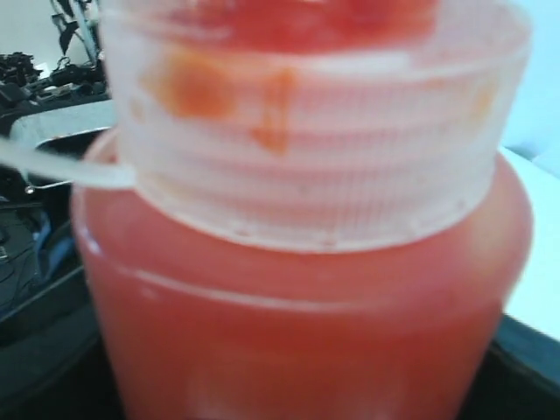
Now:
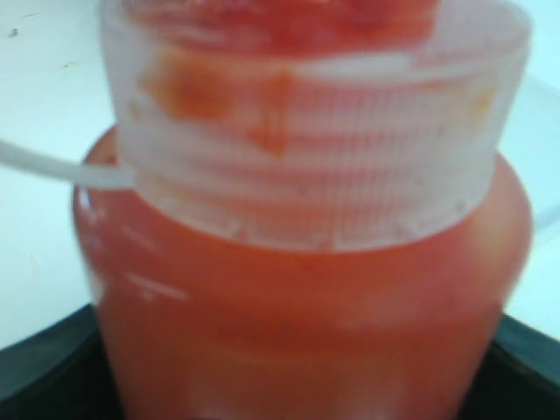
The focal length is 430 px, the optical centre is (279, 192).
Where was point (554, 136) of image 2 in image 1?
out of view
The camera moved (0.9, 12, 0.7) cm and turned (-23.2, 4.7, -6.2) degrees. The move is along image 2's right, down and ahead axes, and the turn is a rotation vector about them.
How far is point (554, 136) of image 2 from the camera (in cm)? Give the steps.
In image 1: out of view, so can't triangulate
Depth by eye ≈ 26.7 cm
